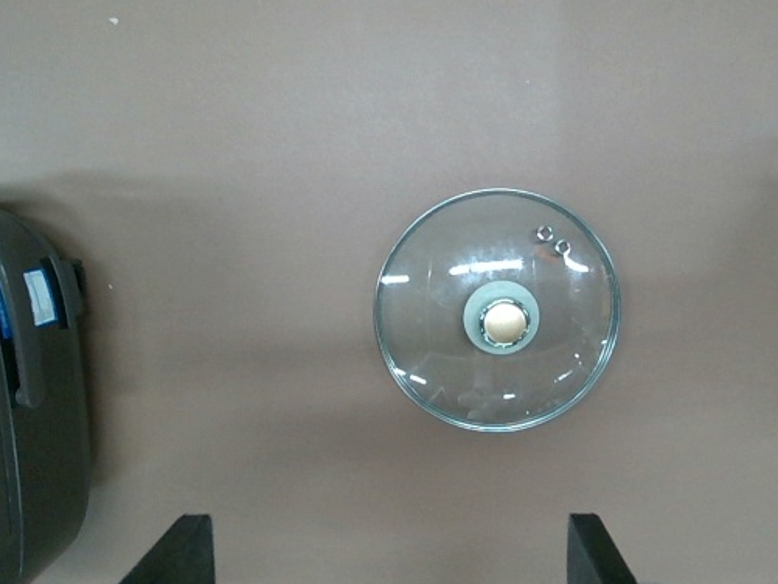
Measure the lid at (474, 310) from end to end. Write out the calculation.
Physical size ≈ 23.7 cm
Edges: (376, 310), (618, 310)
Size in the image = 618 - 376 = 242 px
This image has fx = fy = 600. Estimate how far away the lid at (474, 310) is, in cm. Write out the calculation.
Distance = focal length × physical size / size in the image = 600 × 23.7 / 242 = 58.8 cm
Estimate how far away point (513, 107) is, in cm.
56.1
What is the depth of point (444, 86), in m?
0.558
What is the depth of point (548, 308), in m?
0.592
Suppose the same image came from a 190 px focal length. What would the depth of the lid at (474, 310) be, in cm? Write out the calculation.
Distance = focal length × physical size / size in the image = 190 × 23.7 / 242 = 18.6 cm
